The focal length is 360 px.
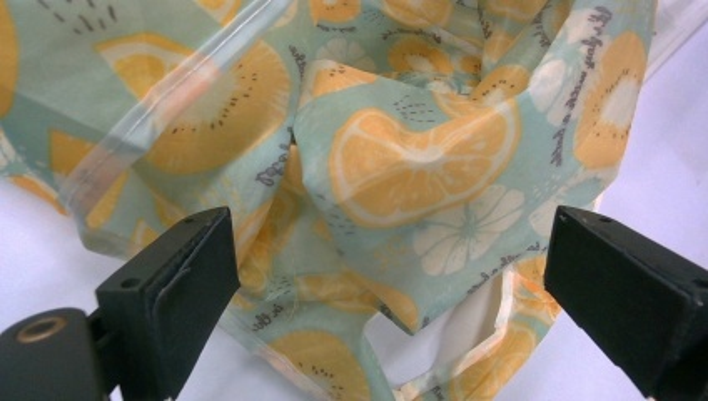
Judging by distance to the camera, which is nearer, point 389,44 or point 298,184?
point 298,184

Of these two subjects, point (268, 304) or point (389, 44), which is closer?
point (268, 304)

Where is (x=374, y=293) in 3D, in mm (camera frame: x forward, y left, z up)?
(125, -7, -32)

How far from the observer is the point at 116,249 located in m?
0.108

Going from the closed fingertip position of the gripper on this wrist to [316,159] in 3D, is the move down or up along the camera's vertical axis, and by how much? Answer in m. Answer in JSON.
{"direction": "up", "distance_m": 0.019}

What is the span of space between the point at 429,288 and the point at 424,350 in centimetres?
7.0

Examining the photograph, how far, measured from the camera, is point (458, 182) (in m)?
0.101

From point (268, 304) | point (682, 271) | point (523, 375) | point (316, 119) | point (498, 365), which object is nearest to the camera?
point (682, 271)

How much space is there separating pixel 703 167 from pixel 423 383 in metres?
0.297

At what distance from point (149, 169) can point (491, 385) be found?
16.7 cm

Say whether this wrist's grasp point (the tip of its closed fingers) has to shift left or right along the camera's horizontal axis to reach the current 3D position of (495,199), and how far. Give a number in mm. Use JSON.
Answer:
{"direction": "right", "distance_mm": 34}

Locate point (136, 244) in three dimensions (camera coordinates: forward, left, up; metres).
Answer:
(0.110, 0.066, -0.013)

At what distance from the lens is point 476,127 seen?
0.094 m

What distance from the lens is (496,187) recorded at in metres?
0.108

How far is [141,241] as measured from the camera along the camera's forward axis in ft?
0.362

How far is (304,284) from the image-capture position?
0.129 m

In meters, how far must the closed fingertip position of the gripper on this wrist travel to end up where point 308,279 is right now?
0.036

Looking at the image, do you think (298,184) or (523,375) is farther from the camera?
(523,375)

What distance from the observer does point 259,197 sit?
108 millimetres

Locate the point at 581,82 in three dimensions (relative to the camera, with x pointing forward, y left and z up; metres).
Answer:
(0.105, -0.066, 0.034)

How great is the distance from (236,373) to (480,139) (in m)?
0.137

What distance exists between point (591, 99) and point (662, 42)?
329 millimetres

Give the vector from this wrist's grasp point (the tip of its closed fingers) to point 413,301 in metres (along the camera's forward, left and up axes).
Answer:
(0.013, -0.011, -0.028)

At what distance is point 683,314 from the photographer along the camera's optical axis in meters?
0.055

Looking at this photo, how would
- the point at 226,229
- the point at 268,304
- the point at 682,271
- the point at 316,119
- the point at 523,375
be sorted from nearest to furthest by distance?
the point at 682,271
the point at 226,229
the point at 316,119
the point at 268,304
the point at 523,375

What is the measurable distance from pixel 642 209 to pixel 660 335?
249mm

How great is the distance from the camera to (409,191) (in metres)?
0.098
